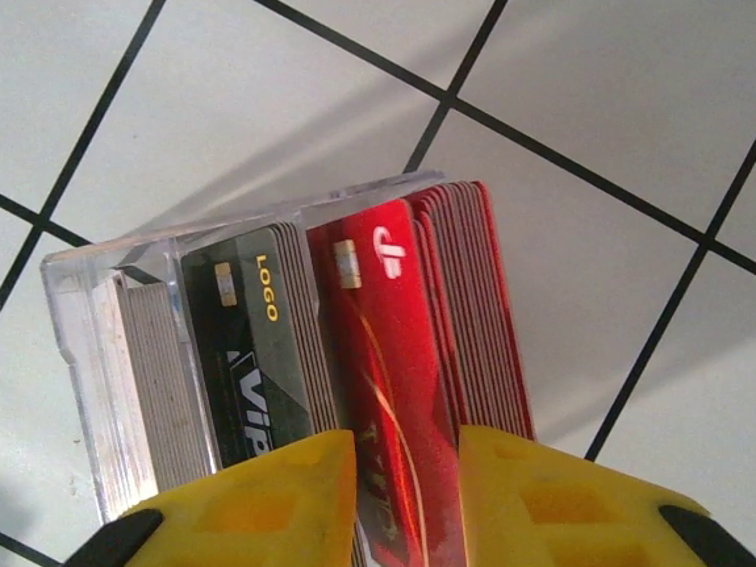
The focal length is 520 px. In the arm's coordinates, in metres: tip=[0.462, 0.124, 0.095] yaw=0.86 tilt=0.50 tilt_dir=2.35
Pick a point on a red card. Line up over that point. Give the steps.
Red card: pixel (391, 337)
Going straight down, the gripper lands at: (402, 433)
Error right in the image ≈ -0.002 m
Error up in the image ≈ 0.021 m
Image right, in the arm's axes = (cos(yaw), sin(yaw)) = (cos(0.86), sin(0.86)) = (0.652, 0.758)
Image up, in the arm's axes = (-sin(yaw), cos(yaw)) = (-0.758, 0.652)
Move = error right × image right + error up × image up = -0.002 × (0.652, 0.758) + 0.021 × (-0.758, 0.652) = (-0.017, 0.012) m
Goal = tip + move = (0.462, 0.124) + (-0.017, 0.012) = (0.445, 0.136) m
Length of the move = √((-0.017)² + 0.012²) = 0.021 m
Lined up before the move (within 0.02 m)? 0.021 ≥ 0.02, so no
